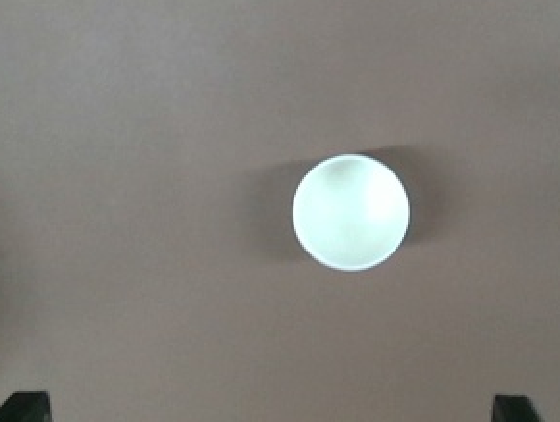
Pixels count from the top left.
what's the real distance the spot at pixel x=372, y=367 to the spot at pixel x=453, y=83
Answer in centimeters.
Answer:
Somewhere around 23.2cm.
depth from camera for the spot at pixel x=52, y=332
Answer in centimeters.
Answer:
About 63.1cm from the camera.
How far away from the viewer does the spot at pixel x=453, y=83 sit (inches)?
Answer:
That's 21.6in.
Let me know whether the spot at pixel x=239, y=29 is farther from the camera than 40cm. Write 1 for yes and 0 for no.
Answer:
1
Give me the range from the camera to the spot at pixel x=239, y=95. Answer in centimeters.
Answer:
The depth is 57.1cm.
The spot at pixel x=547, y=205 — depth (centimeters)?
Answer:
That's 55.9cm.
